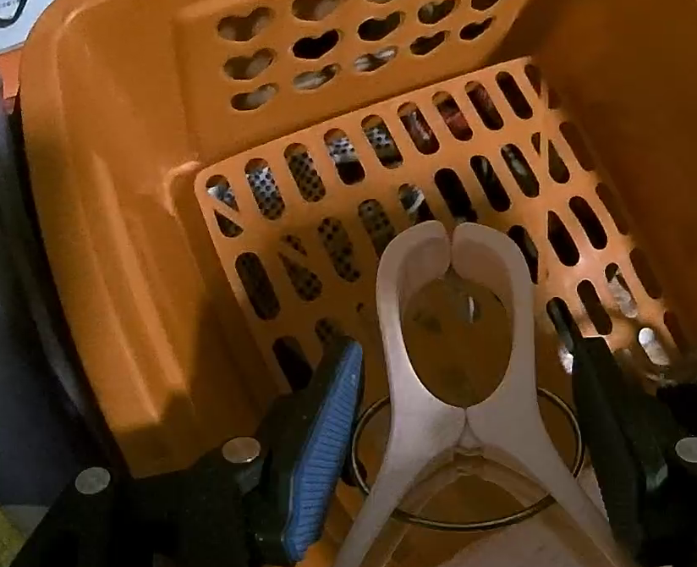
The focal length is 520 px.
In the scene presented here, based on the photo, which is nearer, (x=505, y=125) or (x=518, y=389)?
(x=518, y=389)

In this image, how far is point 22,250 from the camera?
12.5 cm

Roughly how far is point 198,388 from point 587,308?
0.157 metres

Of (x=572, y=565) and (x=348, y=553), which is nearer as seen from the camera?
(x=348, y=553)

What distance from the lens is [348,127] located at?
0.653 feet

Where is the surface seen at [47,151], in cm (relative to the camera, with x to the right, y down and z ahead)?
(-7.4, -2.8, 10.8)

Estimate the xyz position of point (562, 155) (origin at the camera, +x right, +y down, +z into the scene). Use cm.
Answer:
(9.2, -5.5, 20.7)

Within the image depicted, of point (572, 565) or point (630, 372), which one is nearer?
point (572, 565)

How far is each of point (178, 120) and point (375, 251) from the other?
0.088 m

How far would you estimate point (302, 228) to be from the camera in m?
0.190

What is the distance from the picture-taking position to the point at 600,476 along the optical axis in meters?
0.084

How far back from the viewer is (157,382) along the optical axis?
10.8cm

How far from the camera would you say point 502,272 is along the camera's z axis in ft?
0.448

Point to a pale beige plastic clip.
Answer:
(467,437)

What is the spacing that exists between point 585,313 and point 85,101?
19.3cm

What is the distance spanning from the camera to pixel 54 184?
0.106m

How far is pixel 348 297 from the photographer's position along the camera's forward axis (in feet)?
0.613

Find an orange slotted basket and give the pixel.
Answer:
(133,196)

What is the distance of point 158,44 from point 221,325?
97mm
